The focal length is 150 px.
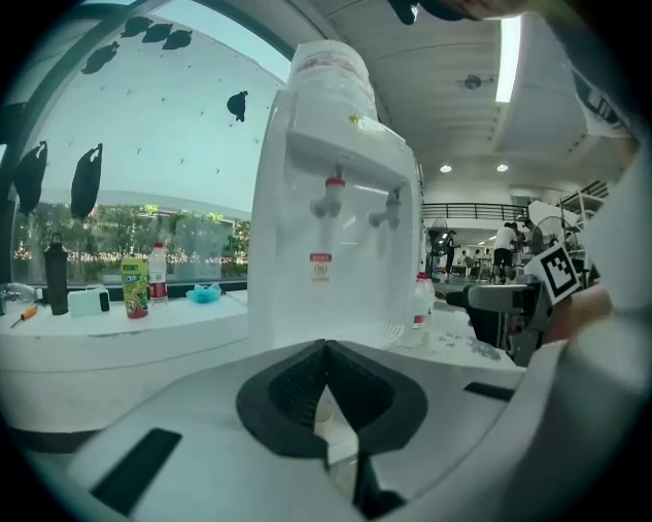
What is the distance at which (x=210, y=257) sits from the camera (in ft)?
2.227

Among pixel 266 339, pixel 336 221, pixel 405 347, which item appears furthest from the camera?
pixel 405 347

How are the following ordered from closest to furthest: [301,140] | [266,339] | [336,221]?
[266,339] → [301,140] → [336,221]

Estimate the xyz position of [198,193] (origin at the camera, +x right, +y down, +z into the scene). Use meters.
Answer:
(-0.611, -0.328, 0.582)

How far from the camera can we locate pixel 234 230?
0.769 m

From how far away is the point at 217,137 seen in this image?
0.595m

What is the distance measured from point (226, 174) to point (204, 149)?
17.6 cm

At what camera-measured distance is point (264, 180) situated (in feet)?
0.525

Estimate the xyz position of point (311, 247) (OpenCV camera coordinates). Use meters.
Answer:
(-0.021, -0.019, 0.223)

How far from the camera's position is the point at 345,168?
0.226 metres

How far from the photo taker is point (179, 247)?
54.9 cm

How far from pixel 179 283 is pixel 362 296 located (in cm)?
73.8

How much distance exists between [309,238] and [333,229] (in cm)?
4.3

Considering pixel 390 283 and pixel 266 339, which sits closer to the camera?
pixel 266 339

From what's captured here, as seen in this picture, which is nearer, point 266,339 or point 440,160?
point 266,339

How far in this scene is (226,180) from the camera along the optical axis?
0.685 meters

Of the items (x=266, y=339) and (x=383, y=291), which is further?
(x=383, y=291)

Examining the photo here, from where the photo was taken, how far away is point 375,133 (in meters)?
0.226

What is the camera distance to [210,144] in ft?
1.887

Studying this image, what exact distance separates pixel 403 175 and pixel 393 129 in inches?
116.36

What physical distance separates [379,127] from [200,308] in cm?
71.9

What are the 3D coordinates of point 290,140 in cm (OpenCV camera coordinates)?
(-4.5, -15.7, 16.9)

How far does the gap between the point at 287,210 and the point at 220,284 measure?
2.180ft
